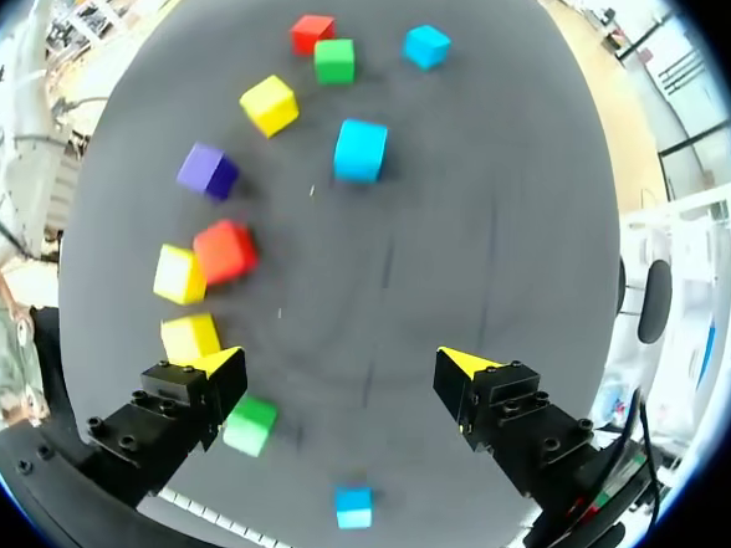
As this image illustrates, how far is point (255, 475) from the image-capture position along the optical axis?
17.4 cm

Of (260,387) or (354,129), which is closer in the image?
(354,129)

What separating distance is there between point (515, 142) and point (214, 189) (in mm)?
255

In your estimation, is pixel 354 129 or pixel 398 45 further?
pixel 398 45

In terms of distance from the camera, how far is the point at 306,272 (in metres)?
0.178

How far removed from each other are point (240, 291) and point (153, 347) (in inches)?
4.27

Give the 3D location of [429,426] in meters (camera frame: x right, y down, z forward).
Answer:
(0.053, 0.125, 0.184)

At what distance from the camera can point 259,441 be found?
0.472 ft

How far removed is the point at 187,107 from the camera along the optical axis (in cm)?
17.0

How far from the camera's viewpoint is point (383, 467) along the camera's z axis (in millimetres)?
182

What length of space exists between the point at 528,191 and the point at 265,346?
25.0 centimetres

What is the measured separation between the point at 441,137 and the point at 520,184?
3.16 inches

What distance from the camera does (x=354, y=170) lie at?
0.162m

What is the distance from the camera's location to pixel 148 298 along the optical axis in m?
0.168

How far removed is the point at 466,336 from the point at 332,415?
0.118 m

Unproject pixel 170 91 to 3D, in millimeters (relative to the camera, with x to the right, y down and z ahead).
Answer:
(-203, -191, 167)

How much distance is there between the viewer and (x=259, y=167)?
0.576ft

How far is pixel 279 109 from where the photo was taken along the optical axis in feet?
0.506

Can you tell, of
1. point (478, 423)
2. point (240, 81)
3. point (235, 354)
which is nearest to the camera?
point (478, 423)

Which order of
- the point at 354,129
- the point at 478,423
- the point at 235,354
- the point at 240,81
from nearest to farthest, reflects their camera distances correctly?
the point at 478,423 → the point at 235,354 → the point at 354,129 → the point at 240,81

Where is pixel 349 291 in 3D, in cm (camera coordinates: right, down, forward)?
(-1.1, 1.2, 18.0)

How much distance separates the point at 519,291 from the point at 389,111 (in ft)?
0.593

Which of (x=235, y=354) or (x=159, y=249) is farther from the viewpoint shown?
(x=159, y=249)
